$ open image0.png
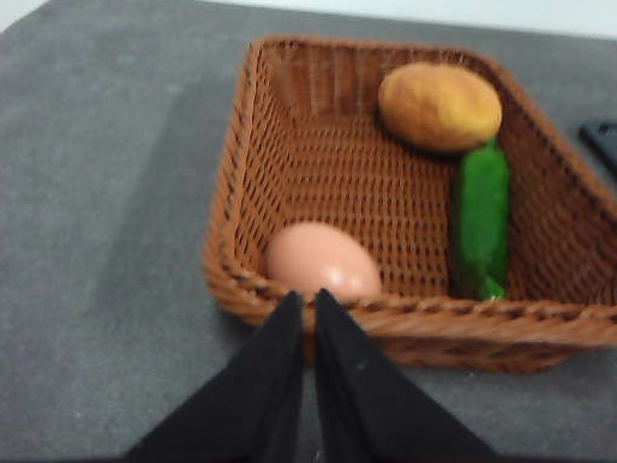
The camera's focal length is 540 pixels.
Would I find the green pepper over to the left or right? right
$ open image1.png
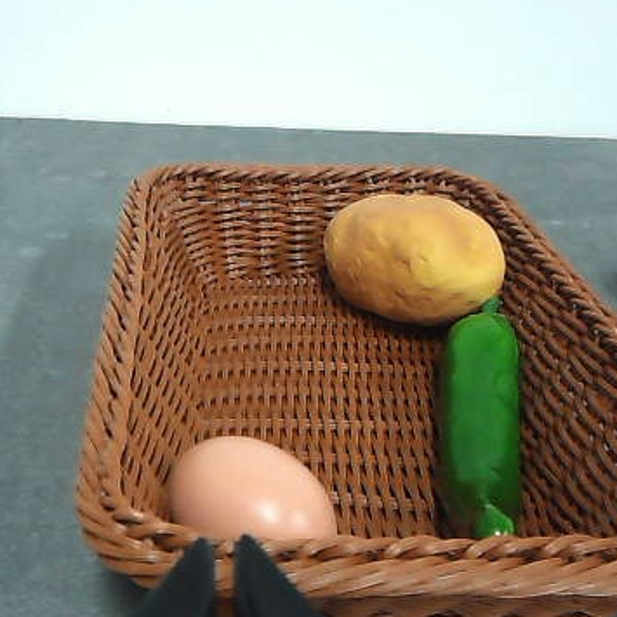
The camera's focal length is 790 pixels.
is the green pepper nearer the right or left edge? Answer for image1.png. right
